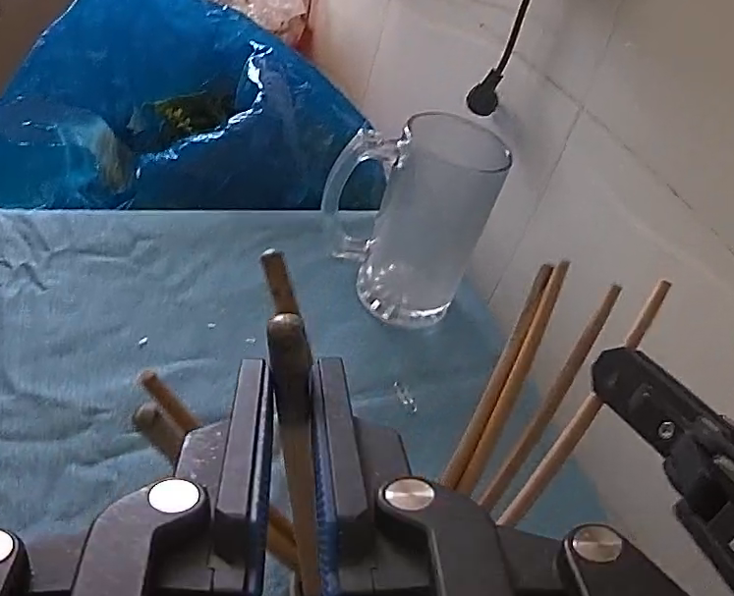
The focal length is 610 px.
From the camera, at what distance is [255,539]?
8.0cm

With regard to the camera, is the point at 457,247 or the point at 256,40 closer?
the point at 457,247

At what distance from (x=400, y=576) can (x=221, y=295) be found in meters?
0.396

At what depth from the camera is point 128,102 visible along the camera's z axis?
67.8 centimetres

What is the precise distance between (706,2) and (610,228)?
0.224m

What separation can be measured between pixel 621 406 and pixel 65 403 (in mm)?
315

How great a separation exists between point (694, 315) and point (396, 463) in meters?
0.441

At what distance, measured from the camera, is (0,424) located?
31.5 cm

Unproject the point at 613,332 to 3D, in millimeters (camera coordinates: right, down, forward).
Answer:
(231, 37, 532)

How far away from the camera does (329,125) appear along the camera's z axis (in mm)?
691

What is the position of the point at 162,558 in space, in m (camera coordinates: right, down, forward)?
(-0.026, 0.036, 0.073)

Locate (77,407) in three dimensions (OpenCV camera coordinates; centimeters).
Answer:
(-17.9, 7.4, 34.4)

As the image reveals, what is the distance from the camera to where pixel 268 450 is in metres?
0.102

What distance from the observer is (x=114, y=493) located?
31.3 cm

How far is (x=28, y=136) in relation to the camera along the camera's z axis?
0.574m

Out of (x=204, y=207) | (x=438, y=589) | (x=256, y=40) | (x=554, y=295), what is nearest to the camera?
(x=438, y=589)

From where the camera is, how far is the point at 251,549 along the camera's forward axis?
0.078m

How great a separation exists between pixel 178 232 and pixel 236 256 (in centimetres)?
5.5

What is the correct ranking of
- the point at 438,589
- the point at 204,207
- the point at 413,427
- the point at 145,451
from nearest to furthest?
the point at 438,589, the point at 145,451, the point at 413,427, the point at 204,207

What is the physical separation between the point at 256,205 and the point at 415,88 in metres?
0.352

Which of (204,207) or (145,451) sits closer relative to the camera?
(145,451)

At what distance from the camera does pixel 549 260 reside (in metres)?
0.611

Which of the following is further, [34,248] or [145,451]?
[34,248]
